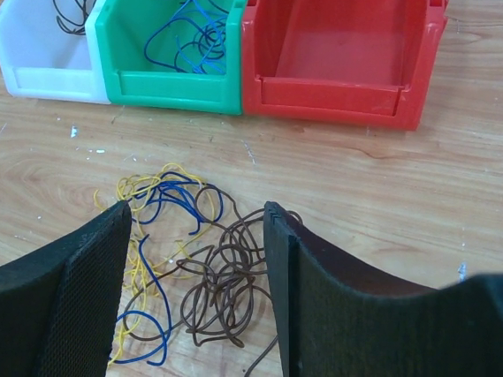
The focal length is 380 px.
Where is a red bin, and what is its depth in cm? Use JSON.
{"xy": [345, 14], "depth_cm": 33.2}
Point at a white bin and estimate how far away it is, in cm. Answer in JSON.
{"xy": [43, 55], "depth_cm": 39.3}
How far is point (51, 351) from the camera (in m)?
0.075
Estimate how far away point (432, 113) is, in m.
0.274
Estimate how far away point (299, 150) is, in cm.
29.2
